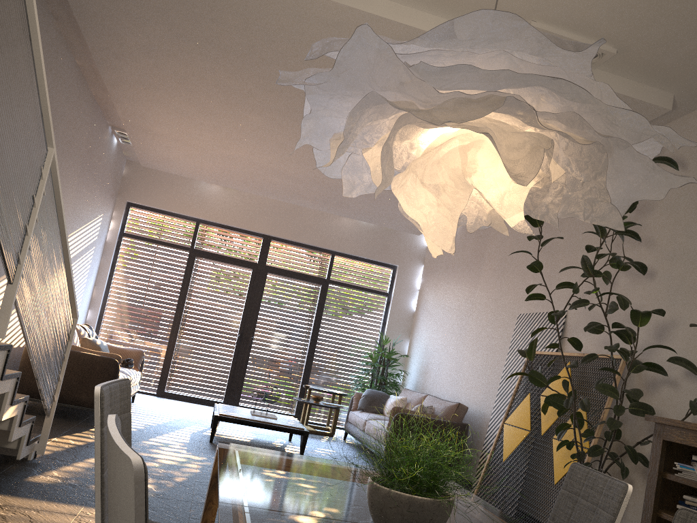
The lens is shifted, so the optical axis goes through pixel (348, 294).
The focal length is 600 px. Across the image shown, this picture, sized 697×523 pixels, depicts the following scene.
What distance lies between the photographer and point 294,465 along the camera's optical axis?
219 centimetres

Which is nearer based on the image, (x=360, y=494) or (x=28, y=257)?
(x=360, y=494)

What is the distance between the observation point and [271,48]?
4.78 m

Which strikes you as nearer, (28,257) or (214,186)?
(28,257)

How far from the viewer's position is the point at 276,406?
391 inches

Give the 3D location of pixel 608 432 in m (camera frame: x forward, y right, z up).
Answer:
(4.21, 1.82, -0.96)

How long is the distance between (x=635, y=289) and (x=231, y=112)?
13.9ft

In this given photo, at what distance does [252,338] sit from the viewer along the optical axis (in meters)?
9.84

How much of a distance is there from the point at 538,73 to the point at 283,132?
5421 millimetres

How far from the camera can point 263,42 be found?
4.71m

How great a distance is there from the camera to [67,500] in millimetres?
3541

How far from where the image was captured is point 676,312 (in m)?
4.40

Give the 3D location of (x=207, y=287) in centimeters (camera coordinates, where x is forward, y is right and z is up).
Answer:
(982, -229, 12)

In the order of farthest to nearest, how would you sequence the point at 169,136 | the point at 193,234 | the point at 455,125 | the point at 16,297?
the point at 193,234
the point at 169,136
the point at 16,297
the point at 455,125

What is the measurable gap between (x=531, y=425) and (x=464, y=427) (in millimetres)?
1260

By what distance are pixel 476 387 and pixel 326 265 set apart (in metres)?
3.86

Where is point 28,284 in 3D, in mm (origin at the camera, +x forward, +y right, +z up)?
(3209, -1702, 55)

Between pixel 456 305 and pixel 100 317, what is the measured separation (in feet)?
17.9

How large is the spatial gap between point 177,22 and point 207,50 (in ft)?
1.30

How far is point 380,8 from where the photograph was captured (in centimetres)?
404

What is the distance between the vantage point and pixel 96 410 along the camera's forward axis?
1.64 meters

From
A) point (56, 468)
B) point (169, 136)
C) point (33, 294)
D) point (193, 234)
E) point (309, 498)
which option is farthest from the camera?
point (193, 234)
